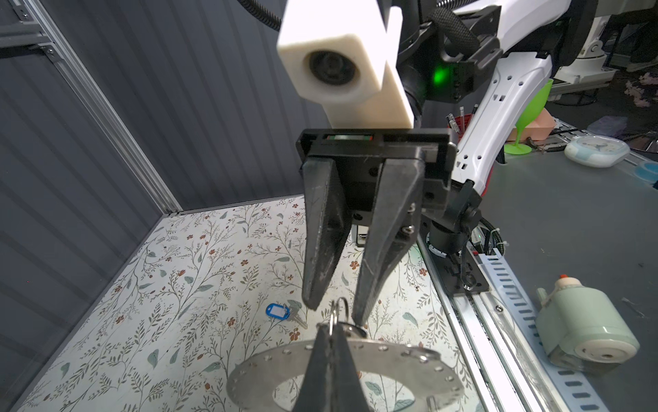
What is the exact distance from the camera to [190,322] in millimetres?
436

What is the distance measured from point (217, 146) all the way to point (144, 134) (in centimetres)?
19.6

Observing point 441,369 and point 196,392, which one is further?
point 196,392

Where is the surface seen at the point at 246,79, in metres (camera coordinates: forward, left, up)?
(0.562, 0.201, 0.287)

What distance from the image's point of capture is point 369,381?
0.321 meters

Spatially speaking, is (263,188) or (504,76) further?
(263,188)

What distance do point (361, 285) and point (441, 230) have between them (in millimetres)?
348

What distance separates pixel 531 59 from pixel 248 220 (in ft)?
2.073

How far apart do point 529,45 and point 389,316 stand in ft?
1.400

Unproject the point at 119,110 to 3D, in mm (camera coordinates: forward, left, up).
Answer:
(603, 548, 233)

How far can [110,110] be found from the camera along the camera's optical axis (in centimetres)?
59.2

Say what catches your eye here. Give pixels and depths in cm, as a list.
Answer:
- blue tag (276, 310): 42.4 cm

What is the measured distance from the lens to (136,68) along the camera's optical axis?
546mm

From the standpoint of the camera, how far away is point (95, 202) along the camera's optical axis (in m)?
0.563

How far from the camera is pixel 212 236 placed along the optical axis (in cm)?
61.0

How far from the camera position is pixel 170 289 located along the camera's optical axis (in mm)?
501

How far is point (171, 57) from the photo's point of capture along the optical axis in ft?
1.750

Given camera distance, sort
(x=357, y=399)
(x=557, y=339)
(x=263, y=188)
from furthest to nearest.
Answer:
(x=263, y=188) > (x=557, y=339) > (x=357, y=399)
